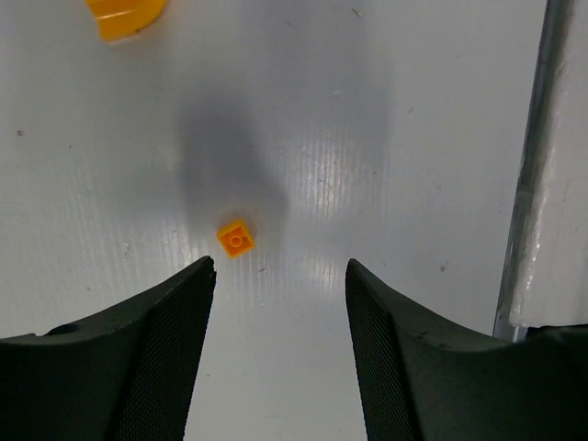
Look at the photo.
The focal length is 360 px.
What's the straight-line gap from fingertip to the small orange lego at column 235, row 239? 5.7 centimeters.
